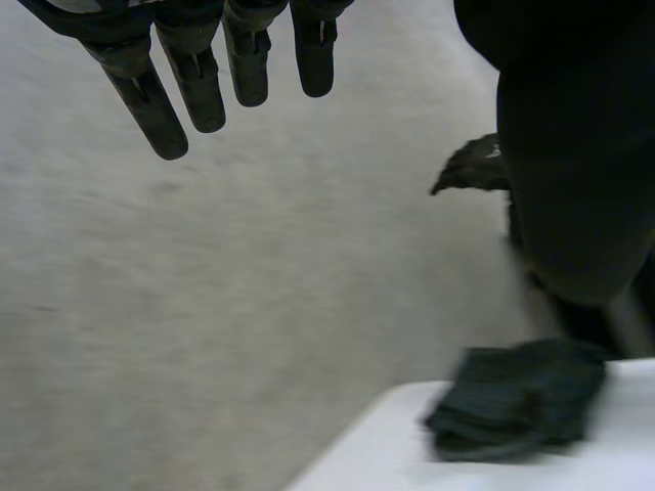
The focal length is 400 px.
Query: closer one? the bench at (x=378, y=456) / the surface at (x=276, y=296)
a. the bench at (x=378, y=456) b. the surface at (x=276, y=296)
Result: a
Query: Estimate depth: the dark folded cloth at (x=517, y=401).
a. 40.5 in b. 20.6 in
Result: b
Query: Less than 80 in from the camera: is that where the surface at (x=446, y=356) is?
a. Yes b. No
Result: a
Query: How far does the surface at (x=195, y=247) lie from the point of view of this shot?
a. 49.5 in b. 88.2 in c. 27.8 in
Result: c
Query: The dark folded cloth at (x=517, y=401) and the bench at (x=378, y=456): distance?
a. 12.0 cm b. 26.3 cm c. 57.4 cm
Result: b
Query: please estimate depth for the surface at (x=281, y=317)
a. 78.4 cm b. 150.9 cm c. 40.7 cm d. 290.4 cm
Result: a
